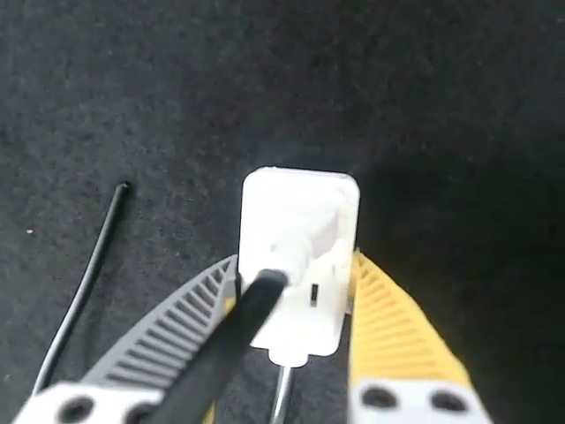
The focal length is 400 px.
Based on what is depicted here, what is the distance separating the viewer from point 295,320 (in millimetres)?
114

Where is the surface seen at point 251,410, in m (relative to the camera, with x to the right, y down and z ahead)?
(-0.008, 0.071, 0.141)

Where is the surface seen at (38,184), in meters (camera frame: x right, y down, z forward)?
(-0.085, -0.008, 0.146)

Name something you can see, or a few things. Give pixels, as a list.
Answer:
- white plug (300,238)
- thick black cable (220,344)
- thin black wire (88,274)

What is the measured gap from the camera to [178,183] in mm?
136

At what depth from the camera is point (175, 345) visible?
0.090 m

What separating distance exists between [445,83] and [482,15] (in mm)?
20

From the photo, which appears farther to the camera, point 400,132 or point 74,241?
point 74,241

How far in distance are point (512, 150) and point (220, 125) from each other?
0.087 meters

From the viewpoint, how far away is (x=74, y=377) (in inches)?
6.10

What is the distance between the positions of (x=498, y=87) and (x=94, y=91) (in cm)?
12.6

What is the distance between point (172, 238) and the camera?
0.456ft

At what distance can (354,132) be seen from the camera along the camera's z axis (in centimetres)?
12.2

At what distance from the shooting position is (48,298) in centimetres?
15.2

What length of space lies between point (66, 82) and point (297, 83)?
0.260 feet

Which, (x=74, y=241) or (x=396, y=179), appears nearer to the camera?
(x=396, y=179)

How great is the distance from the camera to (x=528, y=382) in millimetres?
125

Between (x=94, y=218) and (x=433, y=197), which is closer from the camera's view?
(x=433, y=197)
